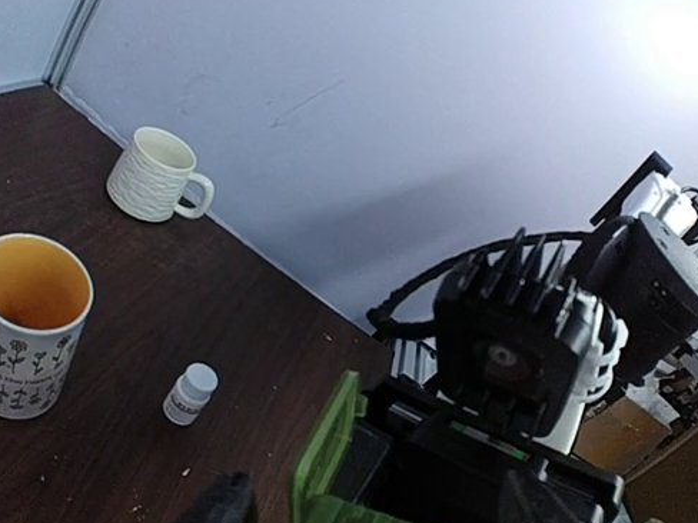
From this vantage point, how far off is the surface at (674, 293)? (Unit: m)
Around 0.156 metres.

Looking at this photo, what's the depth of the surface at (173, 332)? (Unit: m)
Roughly 0.483 metres from the viewpoint.

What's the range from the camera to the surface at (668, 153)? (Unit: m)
It's roughly 0.588 metres from the lens.

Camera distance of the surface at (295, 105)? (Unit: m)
0.662 metres or so.

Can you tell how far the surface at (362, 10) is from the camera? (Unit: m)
I'd say 0.593 metres.

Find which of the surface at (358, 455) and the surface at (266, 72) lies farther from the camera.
The surface at (266, 72) is the farther one.

